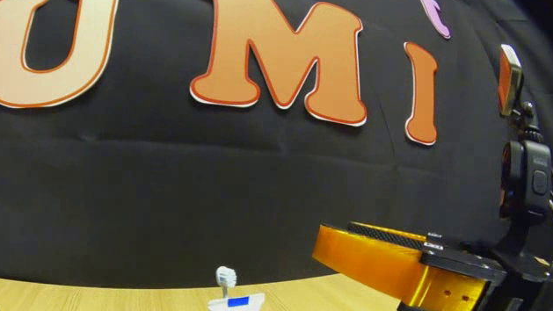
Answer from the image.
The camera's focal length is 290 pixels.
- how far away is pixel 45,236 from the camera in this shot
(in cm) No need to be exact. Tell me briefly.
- Depth: 37 centimeters.
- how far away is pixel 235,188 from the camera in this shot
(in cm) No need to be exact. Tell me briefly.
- Depth: 53 centimeters.
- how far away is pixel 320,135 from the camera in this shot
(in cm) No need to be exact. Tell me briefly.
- Depth: 60 centimeters.
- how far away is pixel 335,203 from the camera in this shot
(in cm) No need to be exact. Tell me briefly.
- Depth: 63 centimeters.
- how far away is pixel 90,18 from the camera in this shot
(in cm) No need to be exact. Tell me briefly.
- Depth: 39 centimeters.
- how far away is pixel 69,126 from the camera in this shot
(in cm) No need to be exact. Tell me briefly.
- Depth: 39 centimeters.
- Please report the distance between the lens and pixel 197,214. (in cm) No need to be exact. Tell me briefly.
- Estimated at 50 centimeters.
